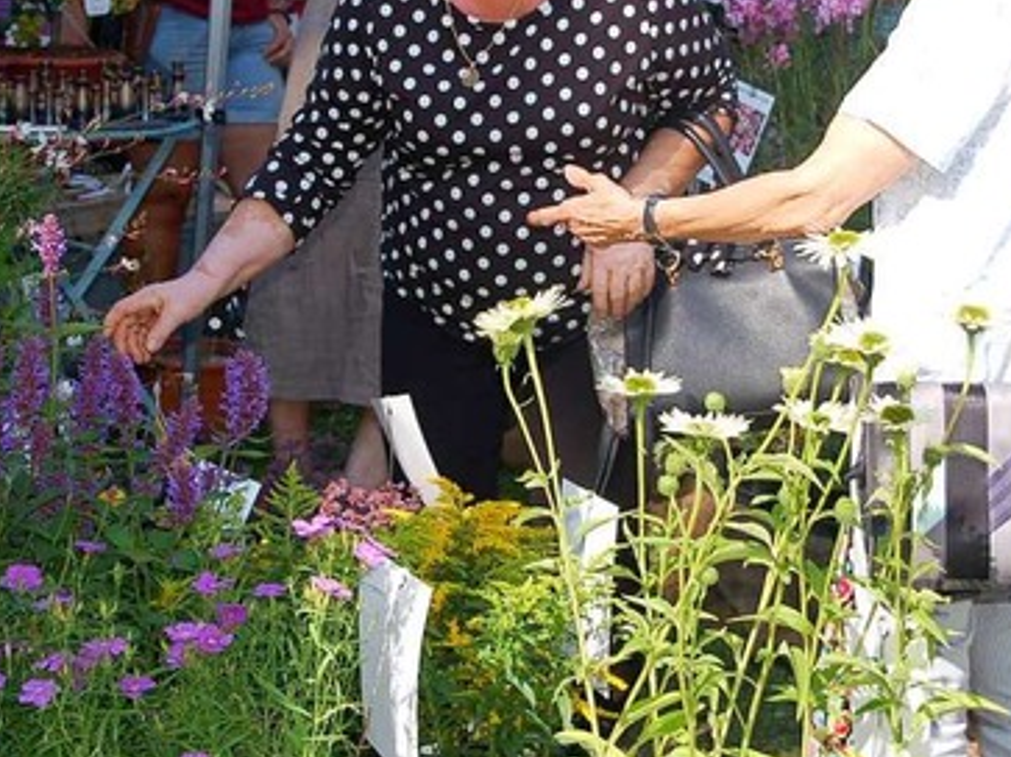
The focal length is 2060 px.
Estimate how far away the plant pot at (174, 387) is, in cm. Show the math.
Edge pixels: (138, 373), (227, 373)
Physical size ≈ 18.1 cm
Size in the image = 227 − 138 = 89 px
Depth = focal length × physical size ÷ size in the image = 2060 × 18.1 ÷ 89 = 418.9 cm
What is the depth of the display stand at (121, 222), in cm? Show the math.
Edge pixels: (199, 121), (70, 304)
Physical size ≈ 44.2 cm
Size in the image = √((199 − 70)² + (304 − 121)²) = 224 px
Depth = focal length × physical size ÷ size in the image = 2060 × 44.2 ÷ 224 = 406.5 cm
